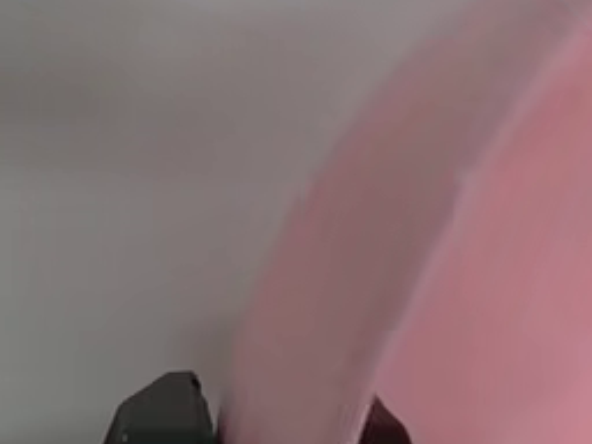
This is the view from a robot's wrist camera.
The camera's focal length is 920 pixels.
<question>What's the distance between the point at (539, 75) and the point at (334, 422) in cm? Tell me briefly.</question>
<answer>Around 2.6 cm, point to point.</answer>
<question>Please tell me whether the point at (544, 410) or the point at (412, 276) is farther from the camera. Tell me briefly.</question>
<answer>Farther: the point at (544, 410)</answer>
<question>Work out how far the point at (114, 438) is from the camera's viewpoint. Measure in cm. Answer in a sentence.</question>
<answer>Its depth is about 7.1 cm.</answer>
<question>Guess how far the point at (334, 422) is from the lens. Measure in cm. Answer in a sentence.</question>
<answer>It's roughly 6.0 cm from the lens.</answer>
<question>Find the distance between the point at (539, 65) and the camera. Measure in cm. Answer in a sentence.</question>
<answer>It's roughly 6.2 cm from the lens.</answer>
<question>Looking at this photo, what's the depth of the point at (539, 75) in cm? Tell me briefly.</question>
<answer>Somewhere near 6.1 cm.</answer>
